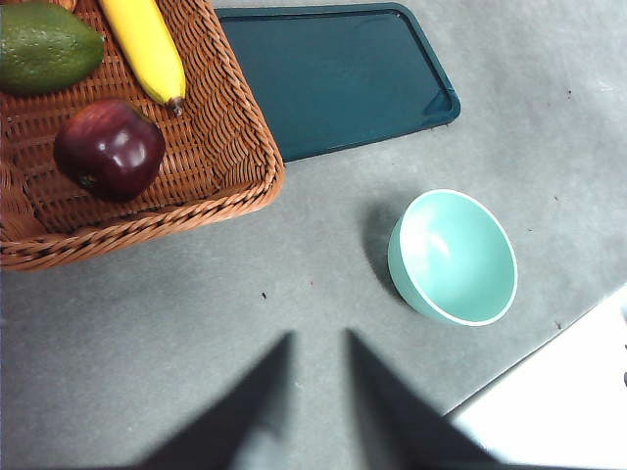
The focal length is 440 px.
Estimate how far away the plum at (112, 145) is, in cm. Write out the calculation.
Physical span ≈ 6.1 cm
Endpoints: (82, 187), (139, 111)
Span in the image = sqrt((139 - 82)^2 + (187 - 111)^2) = 95 px
Depth = focal length * physical span / span in the image = 440 * 6.1 / 95 = 28.3 cm
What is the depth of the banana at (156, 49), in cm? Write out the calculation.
Physical span ≈ 3.7 cm
Endpoints: (128, 62), (173, 42)
Span in the image = sqrt((173 - 128)^2 + (62 - 42)^2) = 49 px
Depth = focal length * physical span / span in the image = 440 * 3.7 / 49 = 33.2 cm
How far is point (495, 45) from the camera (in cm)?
60.4
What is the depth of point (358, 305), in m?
0.38
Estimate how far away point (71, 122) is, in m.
0.28
